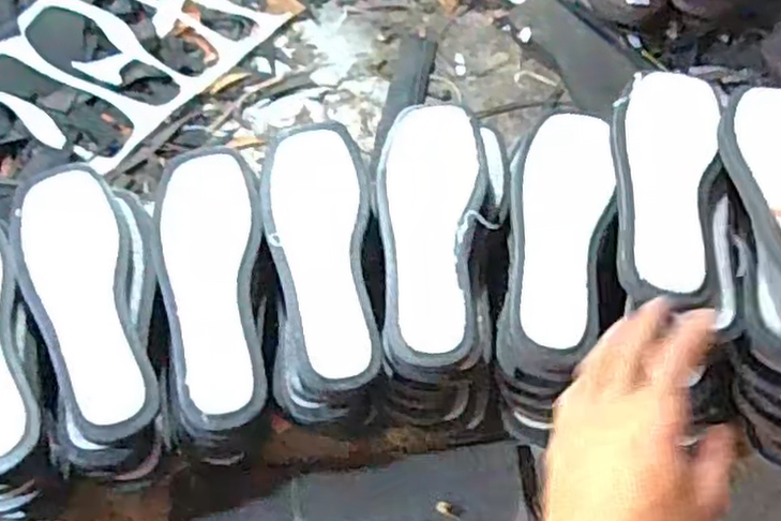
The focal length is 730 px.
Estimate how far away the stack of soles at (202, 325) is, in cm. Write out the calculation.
Edges: (204, 151), (220, 463)
Real size ≈ 26.5 cm
Apparent size = √((220 - 204)² + (463 - 151)²) = 312 px
Distance from the camera = focal length × real size / apparent size = 730 × 26.5 / 312 = 62.0 cm
